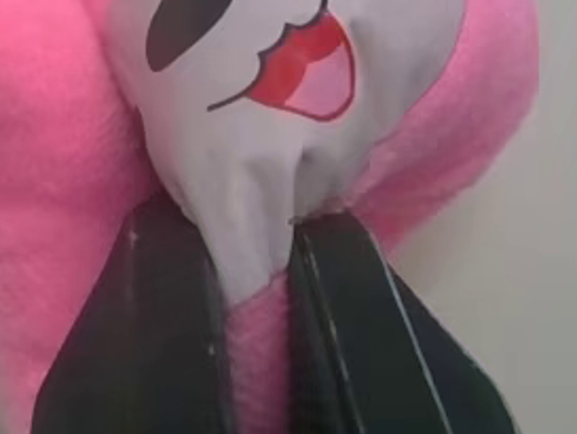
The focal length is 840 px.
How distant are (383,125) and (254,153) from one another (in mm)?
16

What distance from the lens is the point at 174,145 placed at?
80 millimetres

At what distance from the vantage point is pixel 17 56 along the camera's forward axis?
0.09m

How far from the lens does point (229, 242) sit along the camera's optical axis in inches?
2.88

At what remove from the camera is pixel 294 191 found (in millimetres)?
77

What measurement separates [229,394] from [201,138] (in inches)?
1.02

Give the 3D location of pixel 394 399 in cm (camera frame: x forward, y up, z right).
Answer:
(6.4, -1.3, 0.7)

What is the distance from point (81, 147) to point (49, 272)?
0.01 metres

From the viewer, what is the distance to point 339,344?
0.217ft

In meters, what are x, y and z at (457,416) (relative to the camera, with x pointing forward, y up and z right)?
(0.065, -0.014, 0.012)

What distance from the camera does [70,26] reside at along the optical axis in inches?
3.56

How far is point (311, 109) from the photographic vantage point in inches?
3.09

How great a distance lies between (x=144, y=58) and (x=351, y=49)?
2.1 centimetres

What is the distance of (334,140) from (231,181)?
1.1cm

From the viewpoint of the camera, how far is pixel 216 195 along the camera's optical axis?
0.246 ft

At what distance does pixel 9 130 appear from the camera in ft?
0.28

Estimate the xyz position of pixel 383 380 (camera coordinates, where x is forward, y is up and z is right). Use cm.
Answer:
(6.5, -1.2, 0.7)

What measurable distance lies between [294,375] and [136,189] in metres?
0.03
